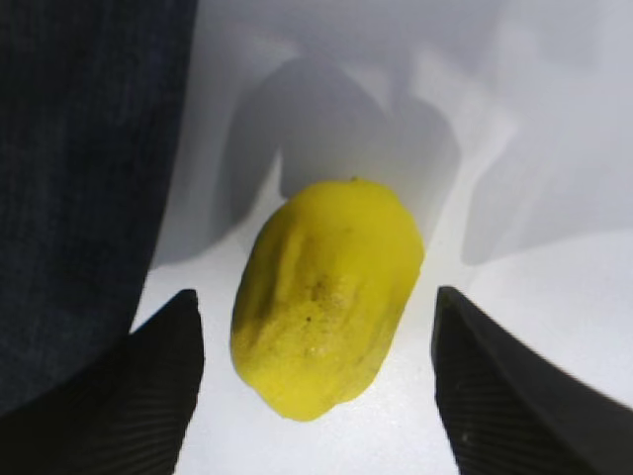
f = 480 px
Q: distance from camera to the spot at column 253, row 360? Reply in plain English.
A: It's about 123 mm away.
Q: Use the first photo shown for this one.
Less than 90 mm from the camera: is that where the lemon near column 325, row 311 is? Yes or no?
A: No.
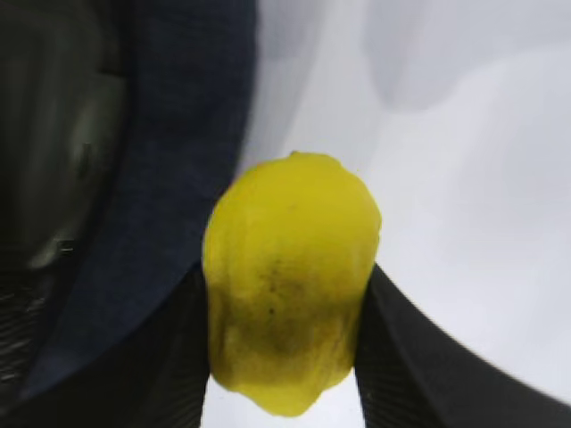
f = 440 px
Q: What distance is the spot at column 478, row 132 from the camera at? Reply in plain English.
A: The depth is 201 mm.
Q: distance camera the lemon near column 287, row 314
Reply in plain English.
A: It's 97 mm away.
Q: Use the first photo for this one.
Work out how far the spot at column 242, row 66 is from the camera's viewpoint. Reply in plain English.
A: Somewhere near 156 mm.
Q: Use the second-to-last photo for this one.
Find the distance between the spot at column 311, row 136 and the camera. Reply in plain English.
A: 154 mm.
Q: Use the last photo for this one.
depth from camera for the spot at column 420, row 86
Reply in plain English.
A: About 207 mm from the camera.
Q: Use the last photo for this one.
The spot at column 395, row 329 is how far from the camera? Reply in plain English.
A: Looks like 83 mm.
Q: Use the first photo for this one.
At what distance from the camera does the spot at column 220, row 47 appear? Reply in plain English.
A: The depth is 158 mm.
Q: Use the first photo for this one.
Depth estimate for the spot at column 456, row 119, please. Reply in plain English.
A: Estimated at 140 mm.
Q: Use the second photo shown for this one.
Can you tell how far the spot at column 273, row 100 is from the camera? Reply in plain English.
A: The depth is 234 mm.
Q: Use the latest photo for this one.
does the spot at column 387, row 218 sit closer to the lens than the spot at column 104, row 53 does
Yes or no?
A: No.
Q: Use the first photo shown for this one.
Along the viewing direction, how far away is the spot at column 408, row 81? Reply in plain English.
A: The camera is 141 mm from the spot at column 408, row 81.
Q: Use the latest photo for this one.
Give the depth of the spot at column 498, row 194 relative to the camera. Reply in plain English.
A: It's roughly 202 mm from the lens.
